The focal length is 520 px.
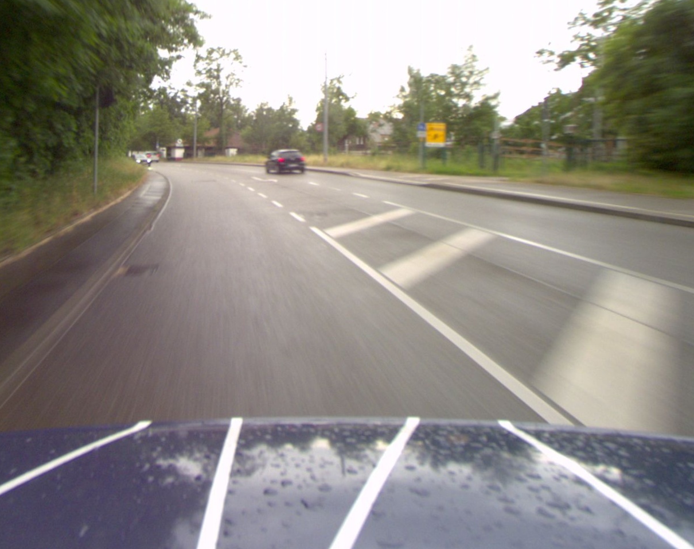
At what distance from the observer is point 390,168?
30.3 meters

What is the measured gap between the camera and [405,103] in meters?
37.6

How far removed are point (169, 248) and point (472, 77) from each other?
28.0 meters

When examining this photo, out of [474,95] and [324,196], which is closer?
[324,196]

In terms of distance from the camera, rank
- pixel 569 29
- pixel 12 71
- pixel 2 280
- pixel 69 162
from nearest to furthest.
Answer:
pixel 2 280 < pixel 12 71 < pixel 69 162 < pixel 569 29

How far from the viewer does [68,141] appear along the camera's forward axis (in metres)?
12.8

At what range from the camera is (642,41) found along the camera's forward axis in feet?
54.8

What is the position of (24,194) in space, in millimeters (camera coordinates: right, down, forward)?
(-6728, -1507, 9719)

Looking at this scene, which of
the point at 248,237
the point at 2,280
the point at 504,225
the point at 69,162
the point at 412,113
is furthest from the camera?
the point at 412,113

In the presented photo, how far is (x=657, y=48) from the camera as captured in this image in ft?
54.9

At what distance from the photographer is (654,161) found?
57.7 feet

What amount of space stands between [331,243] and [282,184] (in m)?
14.7

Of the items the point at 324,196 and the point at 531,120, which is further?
the point at 531,120

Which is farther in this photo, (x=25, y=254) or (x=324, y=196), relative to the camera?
(x=324, y=196)

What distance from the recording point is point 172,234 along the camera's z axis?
10.3 meters

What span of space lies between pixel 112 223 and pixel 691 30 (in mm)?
15895

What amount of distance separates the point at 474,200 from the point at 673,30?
761cm

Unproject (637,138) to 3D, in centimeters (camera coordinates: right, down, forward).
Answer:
(918, -461, 1885)

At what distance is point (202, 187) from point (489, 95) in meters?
18.9

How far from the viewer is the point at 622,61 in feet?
59.2

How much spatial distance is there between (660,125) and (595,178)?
142 inches

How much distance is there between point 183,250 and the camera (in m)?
8.70

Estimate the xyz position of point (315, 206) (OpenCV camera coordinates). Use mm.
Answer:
(-973, -1873, 14604)
